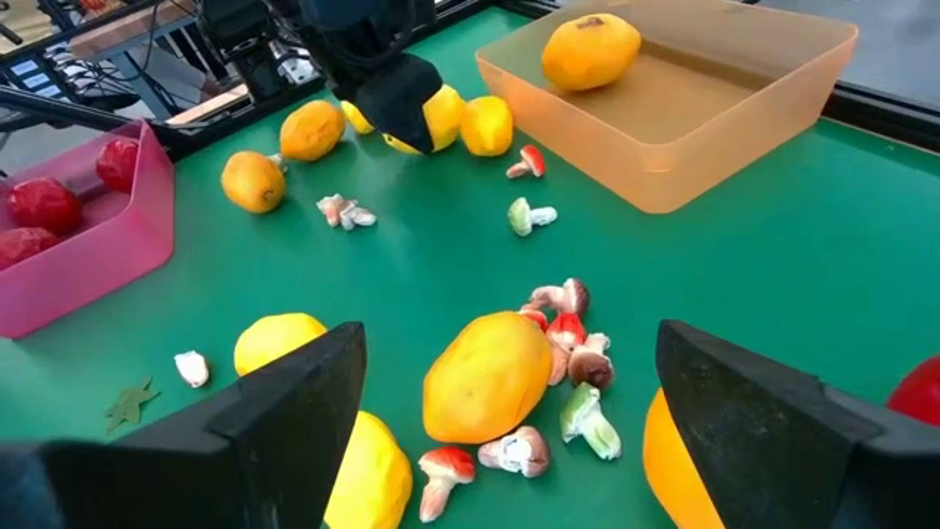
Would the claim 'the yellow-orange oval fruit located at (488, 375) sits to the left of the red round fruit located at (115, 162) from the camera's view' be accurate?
No
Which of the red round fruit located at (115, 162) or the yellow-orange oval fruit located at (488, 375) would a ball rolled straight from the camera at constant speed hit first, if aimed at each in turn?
The yellow-orange oval fruit
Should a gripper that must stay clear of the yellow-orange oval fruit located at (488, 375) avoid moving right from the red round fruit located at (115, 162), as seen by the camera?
Yes
